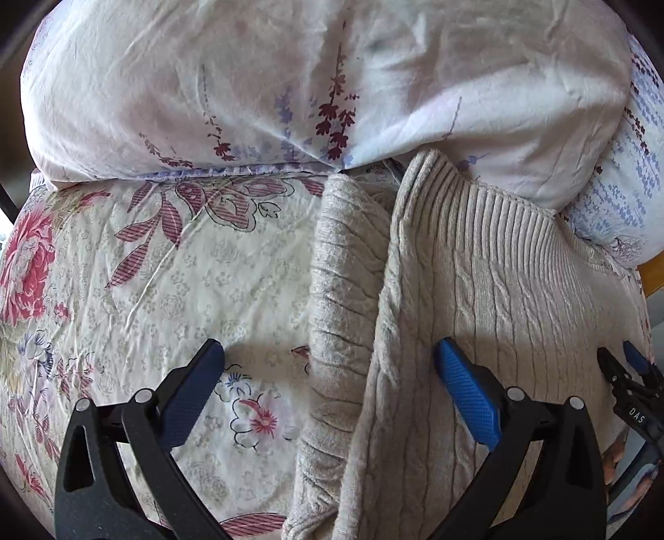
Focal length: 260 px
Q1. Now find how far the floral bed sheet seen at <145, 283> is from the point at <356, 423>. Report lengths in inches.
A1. It comes to 5.0 in.

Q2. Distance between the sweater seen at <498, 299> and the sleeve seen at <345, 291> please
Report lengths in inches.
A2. It's about 3.8 in.

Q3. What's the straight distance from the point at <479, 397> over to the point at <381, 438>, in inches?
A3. Roughly 1.5 in.

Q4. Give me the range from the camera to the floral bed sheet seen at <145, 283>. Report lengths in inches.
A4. The depth is 4.5 in.

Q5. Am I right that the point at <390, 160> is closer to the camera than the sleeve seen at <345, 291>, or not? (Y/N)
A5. N

